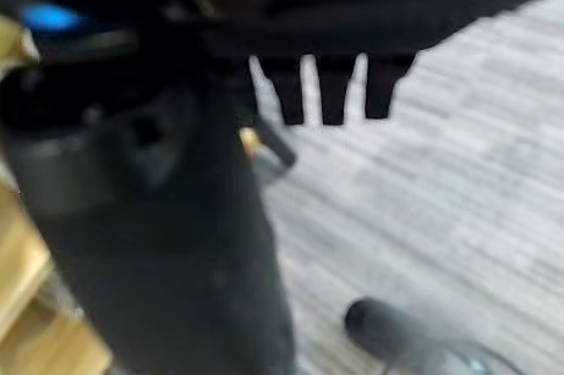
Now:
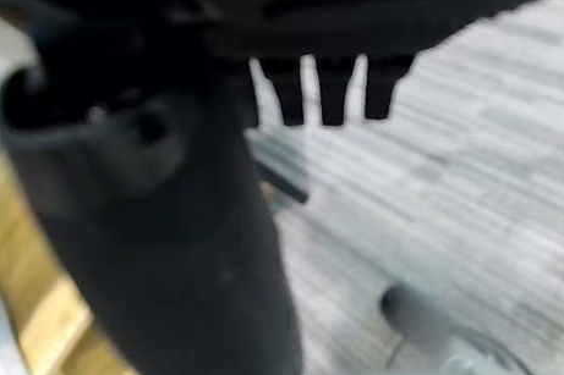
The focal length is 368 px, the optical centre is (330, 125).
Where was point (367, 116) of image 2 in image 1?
on the gripper
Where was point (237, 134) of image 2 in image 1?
on the gripper
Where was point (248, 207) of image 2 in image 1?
on the gripper
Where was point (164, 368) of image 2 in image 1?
on the gripper
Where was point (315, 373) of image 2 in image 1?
[307, 351]
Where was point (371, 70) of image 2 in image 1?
on the gripper
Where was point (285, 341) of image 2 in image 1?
on the gripper
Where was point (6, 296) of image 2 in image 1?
out of view
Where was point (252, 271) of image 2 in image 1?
on the gripper
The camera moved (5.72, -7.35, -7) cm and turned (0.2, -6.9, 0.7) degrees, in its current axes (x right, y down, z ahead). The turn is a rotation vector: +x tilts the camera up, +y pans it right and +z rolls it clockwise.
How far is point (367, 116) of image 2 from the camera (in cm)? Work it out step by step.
Match in image 1: it moves with the camera, so can't triangulate
Depth by eye ≈ 14.0 cm
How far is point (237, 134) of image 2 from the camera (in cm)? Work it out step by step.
Match in image 1: it moves with the camera, so can't triangulate
Depth by eye ≈ 6.0 cm
